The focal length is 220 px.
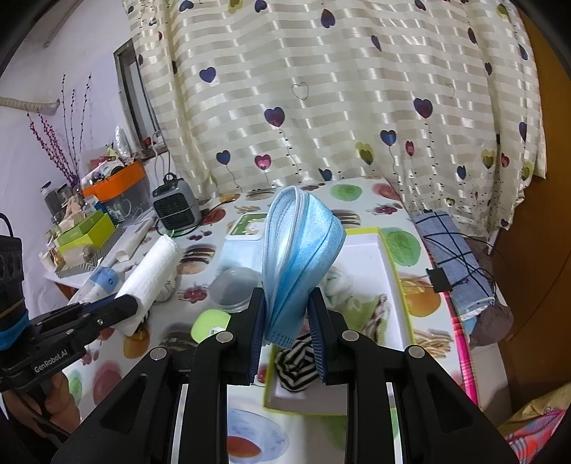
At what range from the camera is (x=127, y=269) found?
45.8 centimetres

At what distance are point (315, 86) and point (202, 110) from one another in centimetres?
33.8

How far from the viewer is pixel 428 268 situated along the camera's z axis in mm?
294

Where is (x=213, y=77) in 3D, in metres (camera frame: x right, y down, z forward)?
(-0.205, -0.469, 0.484)

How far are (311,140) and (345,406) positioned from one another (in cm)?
62.1

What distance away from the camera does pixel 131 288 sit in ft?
0.500

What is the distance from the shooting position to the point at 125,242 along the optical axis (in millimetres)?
506

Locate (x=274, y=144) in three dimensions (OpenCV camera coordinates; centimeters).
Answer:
(-2.9, -29.1, 62.9)

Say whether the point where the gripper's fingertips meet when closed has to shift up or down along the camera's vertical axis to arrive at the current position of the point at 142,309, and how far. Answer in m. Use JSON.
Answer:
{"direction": "down", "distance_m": 0.025}

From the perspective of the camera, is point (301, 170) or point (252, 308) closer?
point (252, 308)

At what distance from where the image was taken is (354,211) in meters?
0.467

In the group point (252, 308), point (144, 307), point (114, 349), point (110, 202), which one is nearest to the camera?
point (252, 308)

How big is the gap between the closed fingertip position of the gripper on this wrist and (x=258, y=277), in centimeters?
15.0

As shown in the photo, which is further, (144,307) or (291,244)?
(144,307)

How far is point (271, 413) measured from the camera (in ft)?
0.594

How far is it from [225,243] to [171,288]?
13.9 centimetres

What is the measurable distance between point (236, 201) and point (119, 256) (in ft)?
1.253

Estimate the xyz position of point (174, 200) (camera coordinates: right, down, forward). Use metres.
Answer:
(-0.273, -0.097, 0.495)

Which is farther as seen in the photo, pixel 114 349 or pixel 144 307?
pixel 114 349

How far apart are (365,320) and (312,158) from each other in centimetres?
53.5

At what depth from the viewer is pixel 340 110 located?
0.525 metres

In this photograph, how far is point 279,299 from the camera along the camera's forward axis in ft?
0.348

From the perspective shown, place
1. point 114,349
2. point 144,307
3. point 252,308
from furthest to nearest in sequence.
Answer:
point 114,349 > point 144,307 > point 252,308

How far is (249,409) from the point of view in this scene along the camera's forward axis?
0.616ft

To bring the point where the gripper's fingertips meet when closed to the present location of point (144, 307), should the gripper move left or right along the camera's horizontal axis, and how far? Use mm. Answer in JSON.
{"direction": "left", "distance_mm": 124}

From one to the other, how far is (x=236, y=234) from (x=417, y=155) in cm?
59.1

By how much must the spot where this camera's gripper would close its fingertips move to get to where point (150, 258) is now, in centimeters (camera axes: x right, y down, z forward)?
(-12.0, -1.9, 3.9)
